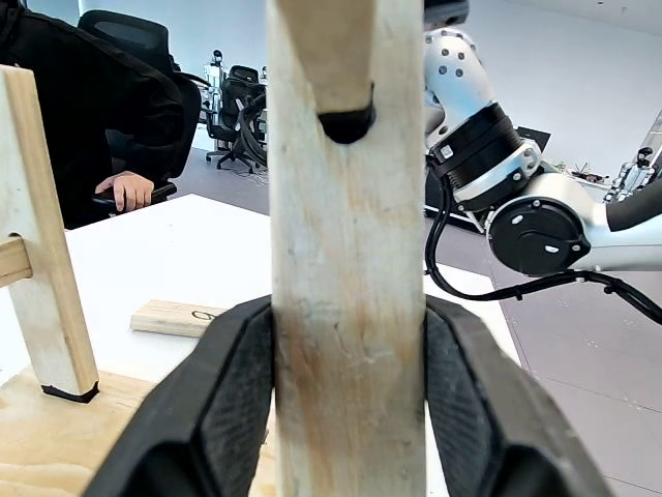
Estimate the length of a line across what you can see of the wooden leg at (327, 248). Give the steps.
Physical size ≈ 3.7 cm
Edges: (272, 249), (418, 247)
Size in the image = √((418 − 272)² + (249 − 247)²) = 146 px
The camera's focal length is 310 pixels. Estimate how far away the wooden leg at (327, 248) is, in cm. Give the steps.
Distance from the camera = focal length × physical size / size in the image = 310 × 3.7 / 146 = 7.9 cm
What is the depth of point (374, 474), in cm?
8.1
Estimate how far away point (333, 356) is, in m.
0.080
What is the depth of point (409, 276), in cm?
7.8
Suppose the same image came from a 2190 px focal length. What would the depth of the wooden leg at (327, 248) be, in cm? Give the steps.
Distance from the camera = focal length × physical size / size in the image = 2190 × 3.7 / 146 = 55.5 cm
